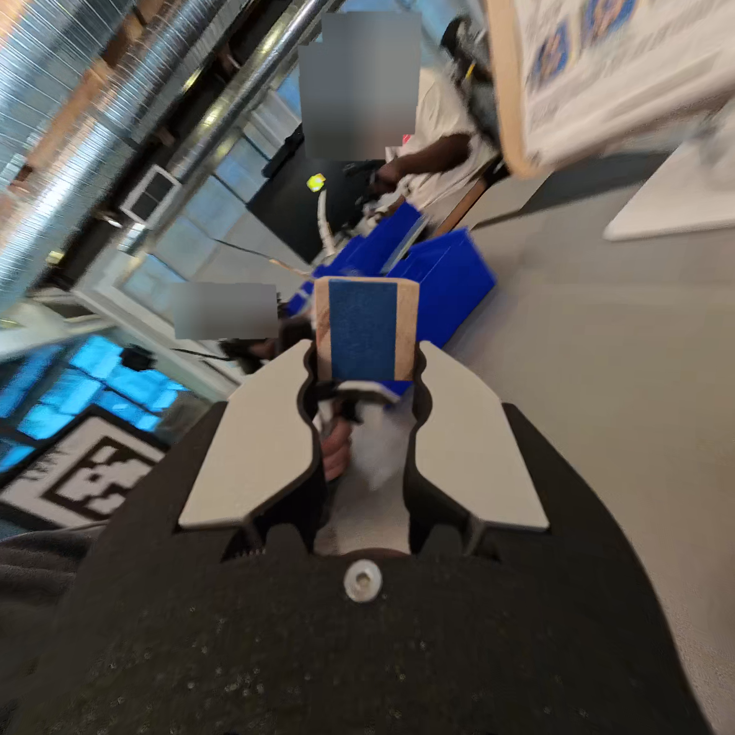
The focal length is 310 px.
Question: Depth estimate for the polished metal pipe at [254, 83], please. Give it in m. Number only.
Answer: 3.66

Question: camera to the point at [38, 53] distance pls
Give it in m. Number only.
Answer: 1.80

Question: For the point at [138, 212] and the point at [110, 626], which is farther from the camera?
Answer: point at [138, 212]

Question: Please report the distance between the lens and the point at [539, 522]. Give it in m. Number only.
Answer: 0.06

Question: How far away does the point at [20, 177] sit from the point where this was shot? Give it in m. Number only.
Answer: 2.72

